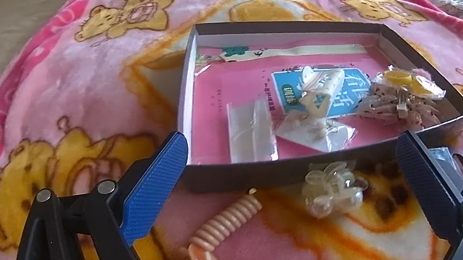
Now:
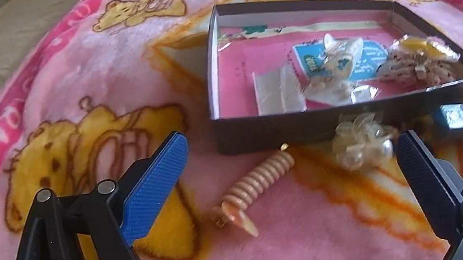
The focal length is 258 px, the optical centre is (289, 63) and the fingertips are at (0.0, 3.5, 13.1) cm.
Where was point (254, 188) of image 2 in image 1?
[220, 232]
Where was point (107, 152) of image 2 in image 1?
[82, 182]
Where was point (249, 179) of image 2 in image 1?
[216, 223]
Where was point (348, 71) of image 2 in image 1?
[325, 108]
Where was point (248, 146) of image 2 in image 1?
[218, 186]
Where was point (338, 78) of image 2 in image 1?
[314, 116]
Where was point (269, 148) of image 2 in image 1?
[239, 189]
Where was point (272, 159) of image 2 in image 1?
[240, 204]
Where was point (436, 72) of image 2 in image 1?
[418, 110]
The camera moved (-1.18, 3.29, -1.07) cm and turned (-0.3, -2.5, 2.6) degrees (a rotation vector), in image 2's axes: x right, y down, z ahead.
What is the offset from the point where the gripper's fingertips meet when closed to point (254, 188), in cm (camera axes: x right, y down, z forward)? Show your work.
In image 1: (220, 232)
Lens distortion: too large to triangulate
Depth by eye ≈ 15.7 cm
Right of the camera ≈ -2.4 cm
Down from the camera ≈ 8.4 cm
From the fingertips = (right, down, depth) − fingertips = (-2.4, 8.4, 15.7) − (0.0, 3.5, 13.1) = (-2.4, 4.9, 2.6) cm
Between the fingers? no
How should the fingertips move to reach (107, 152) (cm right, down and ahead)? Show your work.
In image 1: (82, 182)
Lens distortion: too large to triangulate
Depth by eye ≈ 16.2 cm
Right of the camera ≈ -14.9 cm
Down from the camera ≈ 7.2 cm
From the fingertips = (right, down, depth) − fingertips = (-14.9, 7.2, 16.2) − (0.0, 3.5, 13.1) = (-14.9, 3.7, 3.1) cm
Between the fingers? no
